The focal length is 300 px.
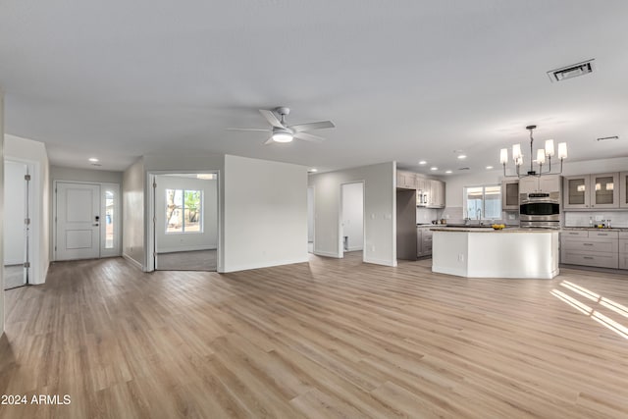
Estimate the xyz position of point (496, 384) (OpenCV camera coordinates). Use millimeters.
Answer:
(1319, 1266, 2152)

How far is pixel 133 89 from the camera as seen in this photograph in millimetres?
3008

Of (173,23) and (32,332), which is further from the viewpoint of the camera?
(32,332)

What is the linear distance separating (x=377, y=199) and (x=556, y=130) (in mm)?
3751

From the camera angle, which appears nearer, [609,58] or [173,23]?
[173,23]

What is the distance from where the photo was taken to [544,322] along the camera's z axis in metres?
3.37

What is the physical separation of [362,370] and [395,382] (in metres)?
0.28

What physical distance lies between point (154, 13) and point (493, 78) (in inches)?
110

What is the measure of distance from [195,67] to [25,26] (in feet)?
3.54

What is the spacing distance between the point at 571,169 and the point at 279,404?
8.83m

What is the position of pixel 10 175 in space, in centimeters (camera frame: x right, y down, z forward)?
(-713, -81, 697)

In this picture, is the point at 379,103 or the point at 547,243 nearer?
the point at 379,103

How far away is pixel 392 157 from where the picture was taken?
6.59m

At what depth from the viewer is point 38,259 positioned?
5.29 m

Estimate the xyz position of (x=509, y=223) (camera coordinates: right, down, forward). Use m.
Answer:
(5.53, 0.39, 8.38)

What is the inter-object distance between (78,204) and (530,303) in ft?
34.2

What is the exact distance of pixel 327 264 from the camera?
7285 millimetres

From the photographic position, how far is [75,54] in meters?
2.35

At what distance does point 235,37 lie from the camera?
7.03 feet

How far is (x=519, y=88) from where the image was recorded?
297cm

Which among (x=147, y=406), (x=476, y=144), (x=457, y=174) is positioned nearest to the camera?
(x=147, y=406)

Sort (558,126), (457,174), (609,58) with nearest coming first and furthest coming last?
(609,58) → (558,126) → (457,174)

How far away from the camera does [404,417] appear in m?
1.80
